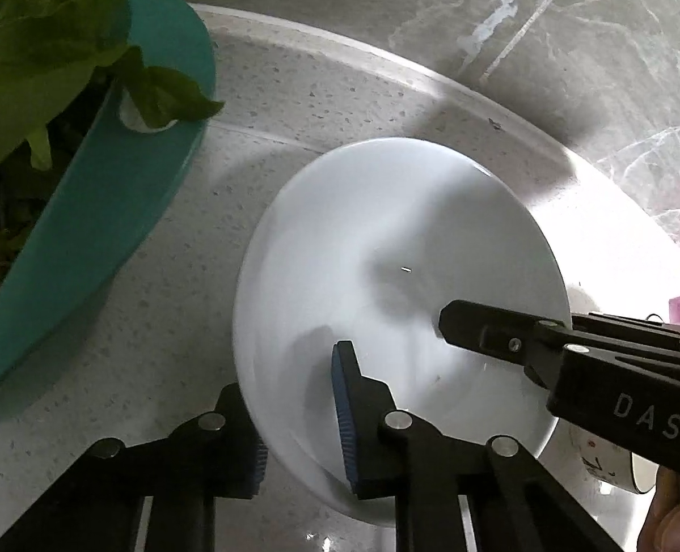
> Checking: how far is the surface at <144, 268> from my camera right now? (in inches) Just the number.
5.2
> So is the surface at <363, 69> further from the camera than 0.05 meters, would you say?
yes
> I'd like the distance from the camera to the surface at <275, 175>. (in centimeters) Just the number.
16.2
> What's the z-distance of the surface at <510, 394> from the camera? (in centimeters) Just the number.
12.9
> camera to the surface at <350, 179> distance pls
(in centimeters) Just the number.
11.8
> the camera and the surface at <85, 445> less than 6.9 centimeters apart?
no
